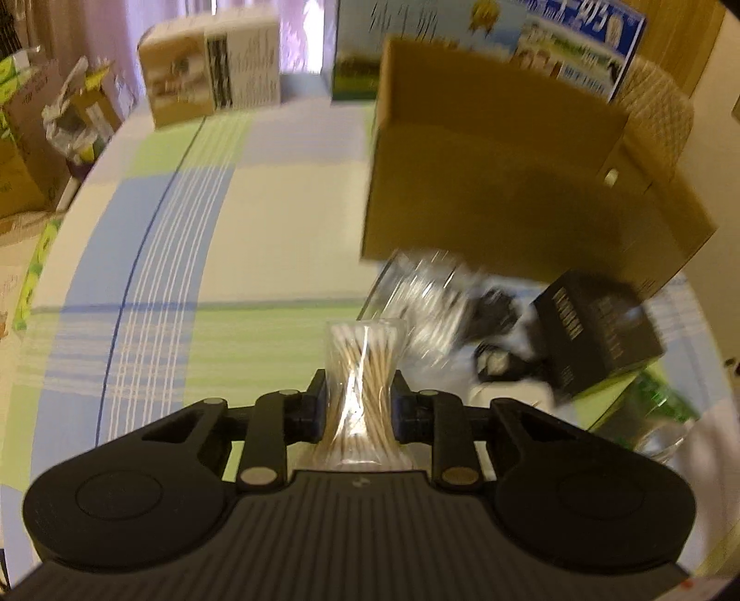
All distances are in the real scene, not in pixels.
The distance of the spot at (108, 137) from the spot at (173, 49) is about 25 inches.
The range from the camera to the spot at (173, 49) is 11 inches.
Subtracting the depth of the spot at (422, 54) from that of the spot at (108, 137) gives 16 inches.
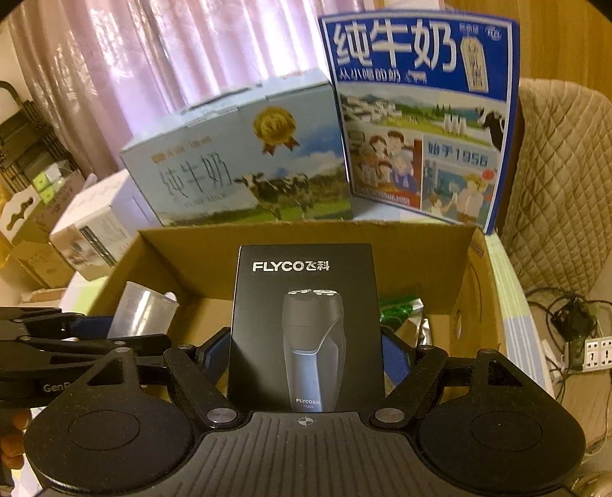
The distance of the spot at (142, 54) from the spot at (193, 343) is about 52 inches.
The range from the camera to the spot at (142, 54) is 34 inches.
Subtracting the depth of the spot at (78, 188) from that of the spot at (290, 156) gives -24 inches.
